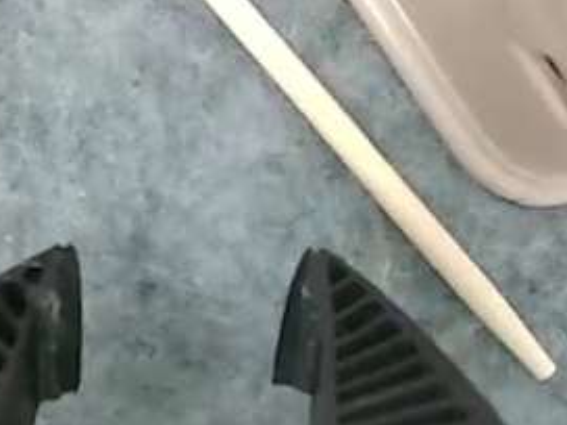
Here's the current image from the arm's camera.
the chopstick at pixel [240, 23] farther than point [326, 401] by ... 5.2 centimetres
viewer distance to point [461, 28] ... 15.6 centimetres
point [365, 57] distance to camera ... 16.5 centimetres
camera range to point [67, 344] ... 11.9 centimetres
point [103, 357] camera depth ... 14.4 centimetres
depth at point [474, 196] ... 16.8 centimetres
